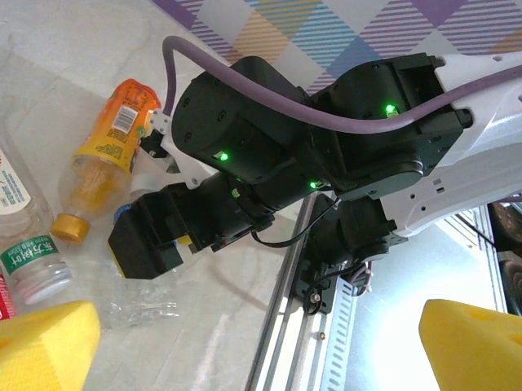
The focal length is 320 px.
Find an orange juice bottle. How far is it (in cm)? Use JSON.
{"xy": [93, 185], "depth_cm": 33.4}
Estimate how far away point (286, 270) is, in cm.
46.2
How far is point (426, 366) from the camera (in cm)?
53.0
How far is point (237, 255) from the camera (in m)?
0.431
